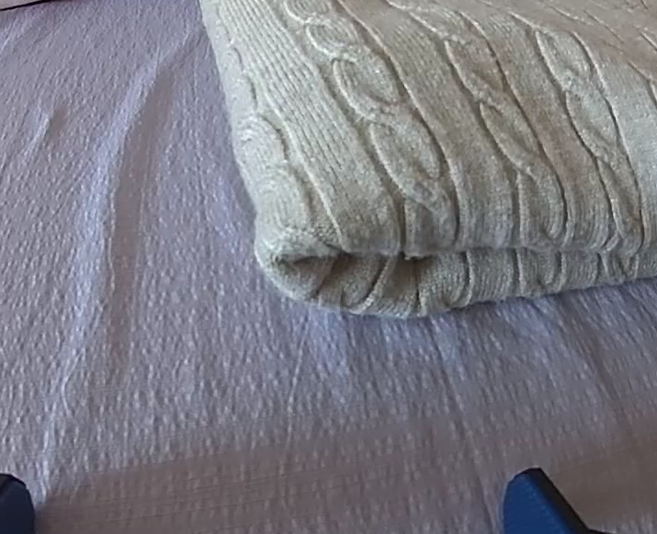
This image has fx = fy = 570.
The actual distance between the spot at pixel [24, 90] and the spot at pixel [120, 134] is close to 6 centimetres.
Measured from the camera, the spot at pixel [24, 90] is 20 centimetres away.
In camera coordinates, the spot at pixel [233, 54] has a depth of 14 centimetres.
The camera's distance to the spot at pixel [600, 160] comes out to 12 centimetres.
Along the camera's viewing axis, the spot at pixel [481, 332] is 14 centimetres out.
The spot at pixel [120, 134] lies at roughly 18 centimetres from the camera.
